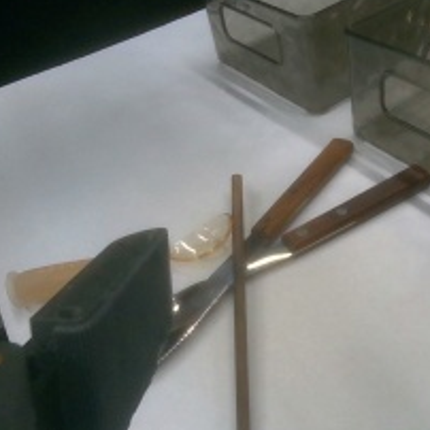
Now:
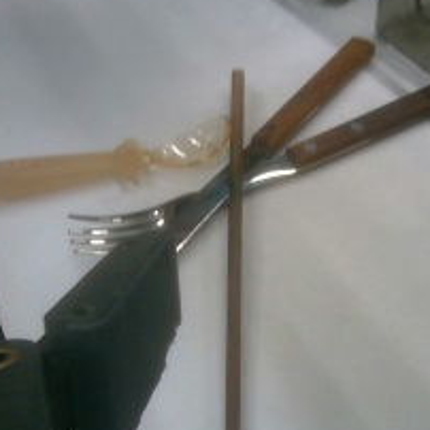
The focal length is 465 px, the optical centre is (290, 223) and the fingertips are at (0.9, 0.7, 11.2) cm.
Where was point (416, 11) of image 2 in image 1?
[383, 113]
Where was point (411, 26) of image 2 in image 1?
[382, 125]
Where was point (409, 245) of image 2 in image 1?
[398, 309]
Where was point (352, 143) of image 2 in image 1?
[339, 226]
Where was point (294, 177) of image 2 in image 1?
[291, 260]
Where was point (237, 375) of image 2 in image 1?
out of view
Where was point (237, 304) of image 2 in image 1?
[244, 376]
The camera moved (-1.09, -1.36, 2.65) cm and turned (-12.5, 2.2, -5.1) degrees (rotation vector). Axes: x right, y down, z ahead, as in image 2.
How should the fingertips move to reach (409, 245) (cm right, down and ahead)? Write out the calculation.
In image 1: (398, 309)
Lens distortion: small
Without the rotation = (398, 309) rotated by (12.5, -2.2, 5.1) degrees = (374, 215)
Disparity in x = 374 - 409 = -35 px
Pixels from centre = 374 - 290 = 84 px
Depth = (focal length * move right - pixels from centre * move ahead) / disparity = (465 * (-1.09) - 84 * 2.65) / (-35) = (-506.85 - 222.6) / (-35) = -729.45 / (-35) = 20.8 cm
Right of the camera = (x - centre x) * depth / focal length = (409 - 290) * 20.8 / 465 = 5.3 cm
Down from the camera = (y - centre y) * depth / focal length = (245 - 223) * 20.8 / 465 = 1.0 cm
From the fingertips = (right, down, depth) - fingertips = (5.3, 1.0, 20.8) - (0.9, 0.7, 11.2) = (4.4, 0.3, 9.6) cm
Between the fingers? no
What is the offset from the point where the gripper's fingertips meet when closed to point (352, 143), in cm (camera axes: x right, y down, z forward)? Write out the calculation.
In image 1: (339, 226)
Lens distortion: small
Without the rotation = (339, 226) rotated by (12.5, -2.2, 5.1) degrees = (326, 127)
Disparity in x = 326 - 352 = -26 px
Pixels from centre = 326 - 290 = 36 px
Depth = (focal length * move right - pixels from centre * move ahead) / disparity = (465 * (-1.09) - 36 * 2.65) / (-26) = (-506.85 - 95.4) / (-26) = -602.25 / (-26) = 23.2 cm
Right of the camera = (x - centre x) * depth / focal length = (352 - 290) * 23.2 / 465 = 3.1 cm
Down from the camera = (y - centre y) * depth / focal length = (143 - 223) * 23.2 / 465 = -4.0 cm
From the fingertips = (right, down, depth) - fingertips = (3.1, -4.0, 23.2) - (0.9, 0.7, 11.2) = (2.2, -4.7, 12.0) cm
Between the fingers? no
